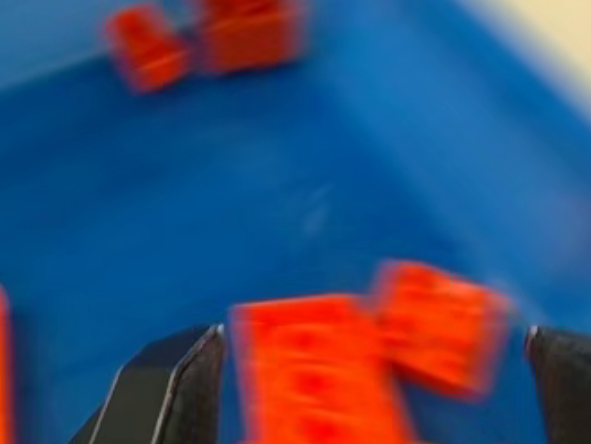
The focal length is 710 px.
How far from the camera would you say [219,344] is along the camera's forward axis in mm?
97

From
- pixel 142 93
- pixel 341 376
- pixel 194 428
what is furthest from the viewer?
pixel 142 93

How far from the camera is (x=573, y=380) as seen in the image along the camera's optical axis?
84 mm

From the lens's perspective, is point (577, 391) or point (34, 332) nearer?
point (577, 391)

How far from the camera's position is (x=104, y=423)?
6.9cm

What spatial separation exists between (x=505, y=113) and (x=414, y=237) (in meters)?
0.042

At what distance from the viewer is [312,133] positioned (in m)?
0.230

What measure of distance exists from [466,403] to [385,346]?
0.024m

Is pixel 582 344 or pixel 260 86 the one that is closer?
pixel 582 344

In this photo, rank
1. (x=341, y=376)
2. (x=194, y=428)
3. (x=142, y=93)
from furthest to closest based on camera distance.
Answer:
(x=142, y=93) > (x=341, y=376) > (x=194, y=428)

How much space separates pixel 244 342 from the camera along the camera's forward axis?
17.5 centimetres

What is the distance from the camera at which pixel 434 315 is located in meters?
0.182

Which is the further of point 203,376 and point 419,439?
point 419,439

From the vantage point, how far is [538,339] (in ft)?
0.320

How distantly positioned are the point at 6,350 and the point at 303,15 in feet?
0.479

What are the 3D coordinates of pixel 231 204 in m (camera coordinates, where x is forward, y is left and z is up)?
(0.211, 0.019, 0.005)

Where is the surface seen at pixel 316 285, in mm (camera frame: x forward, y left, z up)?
(195, -6, -18)

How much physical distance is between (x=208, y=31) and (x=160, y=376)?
183 millimetres

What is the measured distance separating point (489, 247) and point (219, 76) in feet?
0.359

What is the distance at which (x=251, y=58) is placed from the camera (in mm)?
244

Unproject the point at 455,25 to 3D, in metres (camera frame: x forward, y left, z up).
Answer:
(0.201, -0.044, 0.053)

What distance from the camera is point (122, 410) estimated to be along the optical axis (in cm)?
7.0
